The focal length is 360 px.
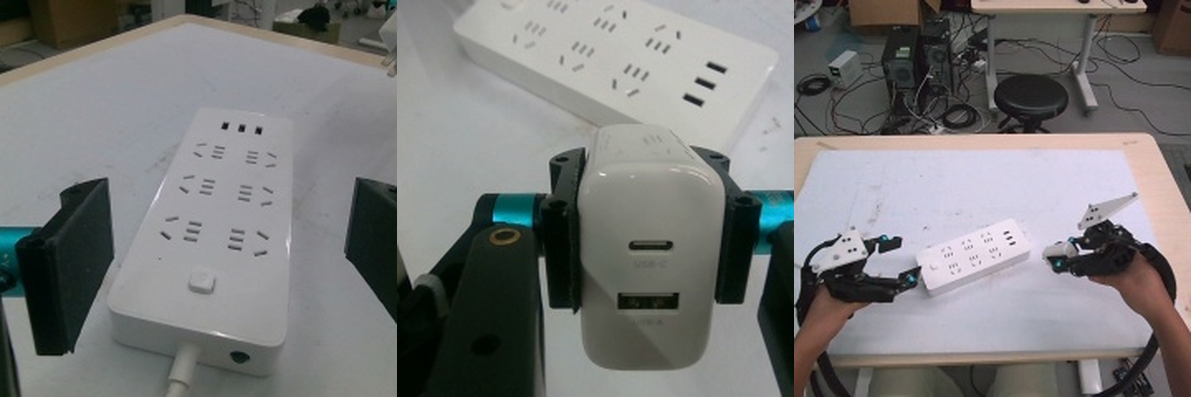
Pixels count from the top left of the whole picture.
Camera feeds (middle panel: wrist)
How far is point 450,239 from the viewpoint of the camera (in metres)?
0.227

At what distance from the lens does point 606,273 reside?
8.6 centimetres

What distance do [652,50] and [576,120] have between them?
0.067 meters

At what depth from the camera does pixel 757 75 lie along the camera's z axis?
20.8 centimetres

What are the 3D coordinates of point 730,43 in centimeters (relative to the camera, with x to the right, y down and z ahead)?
(8.4, -9.6, 22.0)

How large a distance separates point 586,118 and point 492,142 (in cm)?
6.8

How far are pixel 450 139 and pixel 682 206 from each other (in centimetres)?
22.2

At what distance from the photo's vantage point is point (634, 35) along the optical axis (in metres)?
0.235

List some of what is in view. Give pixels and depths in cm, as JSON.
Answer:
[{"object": "white USB charger", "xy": [645, 248], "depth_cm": 8.3}]

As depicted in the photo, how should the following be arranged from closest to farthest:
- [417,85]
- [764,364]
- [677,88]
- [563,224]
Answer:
1. [563,224]
2. [764,364]
3. [677,88]
4. [417,85]

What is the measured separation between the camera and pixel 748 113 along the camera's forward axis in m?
0.210

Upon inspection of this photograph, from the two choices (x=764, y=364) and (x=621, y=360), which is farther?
(x=764, y=364)

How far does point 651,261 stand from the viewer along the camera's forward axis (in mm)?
84

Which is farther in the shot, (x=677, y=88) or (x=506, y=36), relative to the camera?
(x=506, y=36)

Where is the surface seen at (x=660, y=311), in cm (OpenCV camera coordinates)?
(1.6, 2.8, 8.9)

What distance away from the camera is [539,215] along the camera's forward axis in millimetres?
89

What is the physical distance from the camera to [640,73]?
0.221 meters

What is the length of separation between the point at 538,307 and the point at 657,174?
0.122ft
